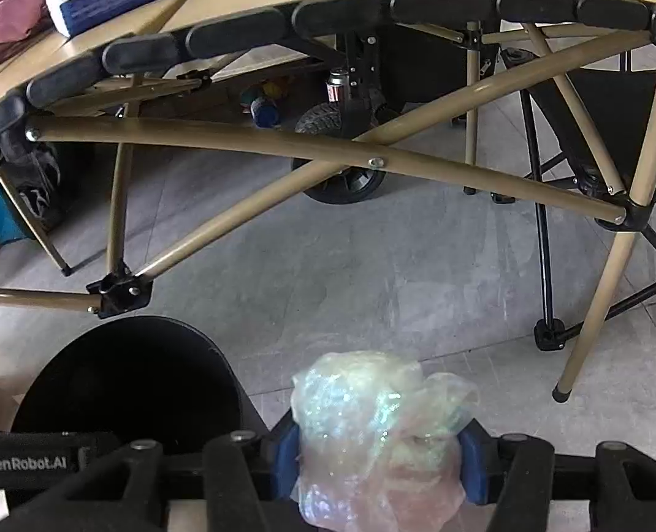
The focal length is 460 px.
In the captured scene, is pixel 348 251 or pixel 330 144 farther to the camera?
pixel 348 251

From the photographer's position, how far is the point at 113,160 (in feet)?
3.74

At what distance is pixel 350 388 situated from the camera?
11.4cm

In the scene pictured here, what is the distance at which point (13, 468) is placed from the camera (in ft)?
0.46

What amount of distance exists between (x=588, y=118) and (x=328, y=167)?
23.9cm

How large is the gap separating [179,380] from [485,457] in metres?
0.35

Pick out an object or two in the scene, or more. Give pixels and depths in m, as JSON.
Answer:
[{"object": "wrapper", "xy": [379, 449], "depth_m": 0.104}]

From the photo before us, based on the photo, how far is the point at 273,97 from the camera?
1117mm

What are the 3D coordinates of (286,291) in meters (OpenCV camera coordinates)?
(-0.064, 0.039, 0.706)

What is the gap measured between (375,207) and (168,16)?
0.68m

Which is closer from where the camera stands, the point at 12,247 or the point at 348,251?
the point at 348,251

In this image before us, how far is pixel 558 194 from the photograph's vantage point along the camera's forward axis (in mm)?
273

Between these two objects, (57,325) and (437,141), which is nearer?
(57,325)

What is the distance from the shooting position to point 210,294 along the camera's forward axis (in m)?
0.73

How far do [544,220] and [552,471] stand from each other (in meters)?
0.57

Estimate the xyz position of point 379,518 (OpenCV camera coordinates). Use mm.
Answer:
(12, 63, 101)

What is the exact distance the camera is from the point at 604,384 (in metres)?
0.50

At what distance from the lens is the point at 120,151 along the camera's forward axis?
1.220 ft
